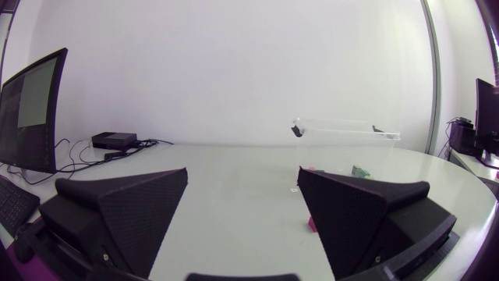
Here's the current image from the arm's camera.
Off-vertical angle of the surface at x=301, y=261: 90°
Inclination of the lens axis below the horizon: 16°
